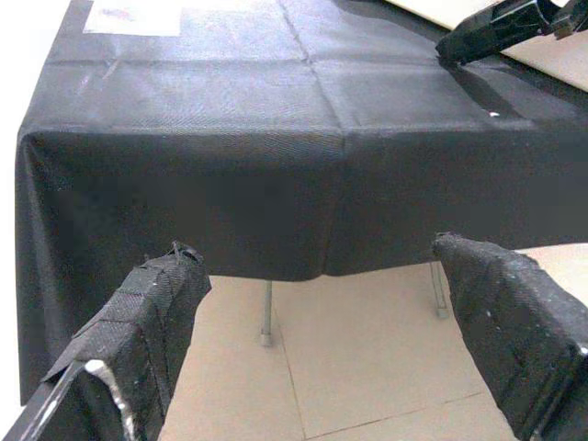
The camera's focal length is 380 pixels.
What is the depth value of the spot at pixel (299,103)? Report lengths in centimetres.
That's 26.2 cm.
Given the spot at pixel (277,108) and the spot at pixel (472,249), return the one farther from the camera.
The farther one is the spot at pixel (277,108).
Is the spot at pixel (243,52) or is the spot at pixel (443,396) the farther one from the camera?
The spot at pixel (443,396) lies farther out.
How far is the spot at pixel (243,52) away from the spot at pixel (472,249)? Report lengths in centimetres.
Just about 26.6 cm.
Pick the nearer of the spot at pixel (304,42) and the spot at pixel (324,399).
The spot at pixel (304,42) is closer.
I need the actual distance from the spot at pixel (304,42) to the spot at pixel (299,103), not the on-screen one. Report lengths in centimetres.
About 9.0 cm, straight-line.
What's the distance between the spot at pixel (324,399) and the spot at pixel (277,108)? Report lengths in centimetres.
Around 75.1 cm, point to point.
